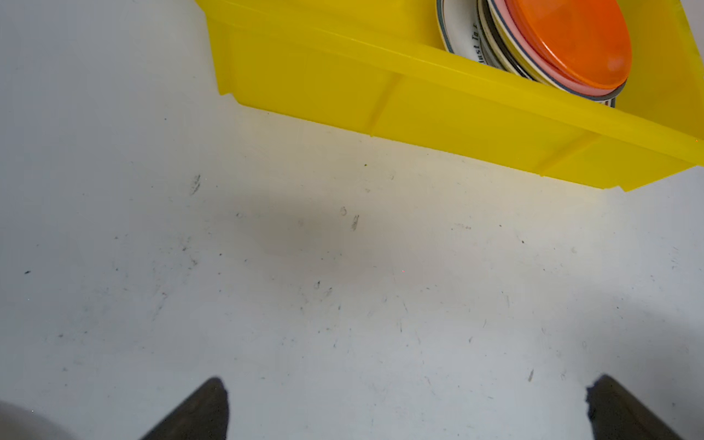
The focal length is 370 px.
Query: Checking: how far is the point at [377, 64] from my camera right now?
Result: 0.185 m
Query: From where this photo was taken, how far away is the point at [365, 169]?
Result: 0.267 m
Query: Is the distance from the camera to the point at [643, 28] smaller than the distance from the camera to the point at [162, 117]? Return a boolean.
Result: False
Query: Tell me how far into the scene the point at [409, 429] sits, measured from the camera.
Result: 0.226 m
